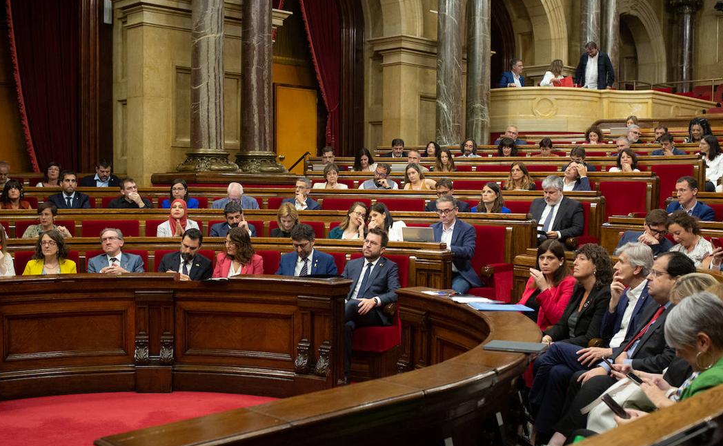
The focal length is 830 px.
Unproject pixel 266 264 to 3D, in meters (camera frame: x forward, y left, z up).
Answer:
(5.52, 0.63, -0.27)

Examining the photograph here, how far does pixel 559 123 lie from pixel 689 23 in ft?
28.6

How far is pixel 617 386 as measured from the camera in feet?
9.79

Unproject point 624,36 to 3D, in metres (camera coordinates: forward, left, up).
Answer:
(19.98, -6.36, 4.49)

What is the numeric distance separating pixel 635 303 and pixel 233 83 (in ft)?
24.7

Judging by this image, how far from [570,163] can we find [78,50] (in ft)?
20.2

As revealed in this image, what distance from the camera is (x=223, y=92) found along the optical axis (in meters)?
9.65

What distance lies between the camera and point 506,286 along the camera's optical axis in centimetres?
572

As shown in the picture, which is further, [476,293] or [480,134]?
[480,134]

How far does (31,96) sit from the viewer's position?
1001 cm

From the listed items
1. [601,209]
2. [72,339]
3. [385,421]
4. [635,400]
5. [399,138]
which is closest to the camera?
[385,421]

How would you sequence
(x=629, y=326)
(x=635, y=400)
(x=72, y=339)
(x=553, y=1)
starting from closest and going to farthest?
1. (x=635, y=400)
2. (x=629, y=326)
3. (x=72, y=339)
4. (x=553, y=1)

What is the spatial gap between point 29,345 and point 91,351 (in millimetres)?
323

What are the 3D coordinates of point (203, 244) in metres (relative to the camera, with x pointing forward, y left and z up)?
(5.74, 1.09, -0.14)

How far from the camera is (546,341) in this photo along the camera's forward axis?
3907 mm

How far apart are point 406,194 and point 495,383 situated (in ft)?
17.1

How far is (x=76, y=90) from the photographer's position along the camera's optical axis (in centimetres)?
1016

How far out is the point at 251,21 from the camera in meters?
9.65

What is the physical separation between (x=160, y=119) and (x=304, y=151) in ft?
12.9

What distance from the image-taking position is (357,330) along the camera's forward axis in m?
4.81

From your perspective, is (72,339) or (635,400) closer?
(635,400)

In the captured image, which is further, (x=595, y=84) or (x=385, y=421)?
(x=595, y=84)

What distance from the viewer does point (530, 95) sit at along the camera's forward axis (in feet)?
43.7
